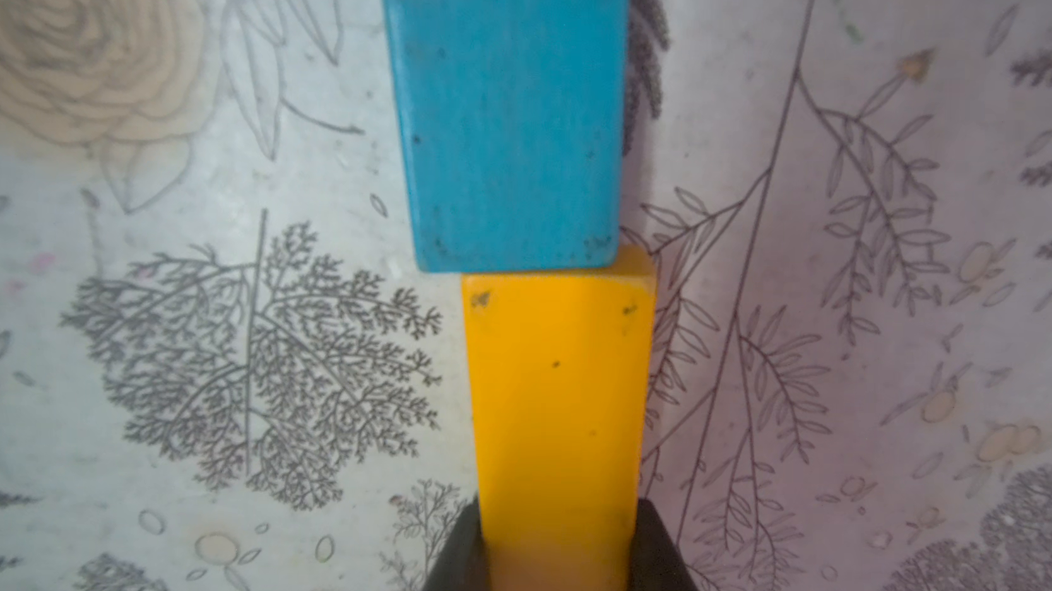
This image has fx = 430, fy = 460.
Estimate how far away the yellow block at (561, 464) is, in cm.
7.6
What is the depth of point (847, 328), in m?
0.090
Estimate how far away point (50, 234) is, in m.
0.069
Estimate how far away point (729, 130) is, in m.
0.073
